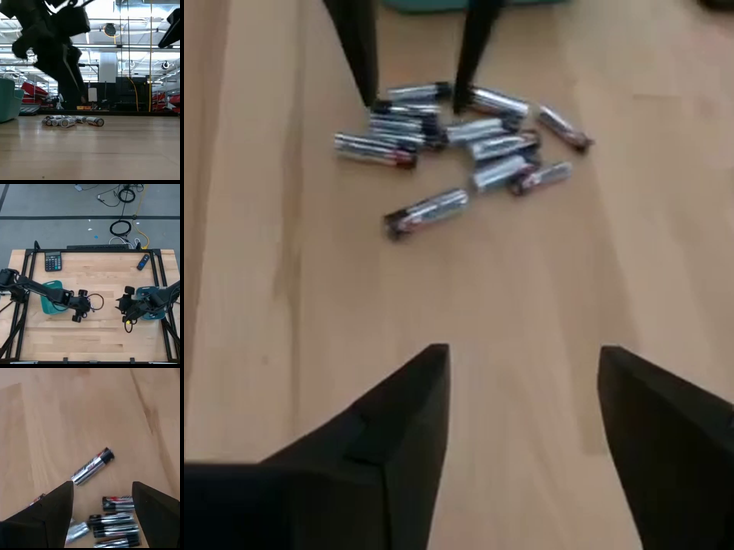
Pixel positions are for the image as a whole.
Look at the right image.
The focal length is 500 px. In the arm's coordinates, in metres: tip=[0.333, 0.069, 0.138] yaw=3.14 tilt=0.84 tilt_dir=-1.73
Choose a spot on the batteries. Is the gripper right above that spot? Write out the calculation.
Batteries: pixel (485, 130)
Where the gripper would land: (449, 449)
Gap right in the image ≈ 0.015 m
Gap up in the image ≈ 0.192 m
Image right, in the arm's axes = (cos(yaw), sin(yaw)) = (cos(3.14), sin(3.14)) = (-1.000, 0.002)
Image up, in the arm's axes = (-sin(yaw), cos(yaw)) = (-0.002, -1.000)
Move = gap right · image right + gap up · image up = 0.015 · (-1.000, 0.002) + 0.192 · (-0.002, -1.000) = (-0.015, -0.192) m
Target = tip + move = (0.333, 0.069) + (-0.015, -0.192) = (0.318, -0.123) m
Length of the move = √((-0.015)² + (-0.192)²) = 0.193 m
Lined up (within 0.02 m)? 0.193 ≥ 0.02, so no
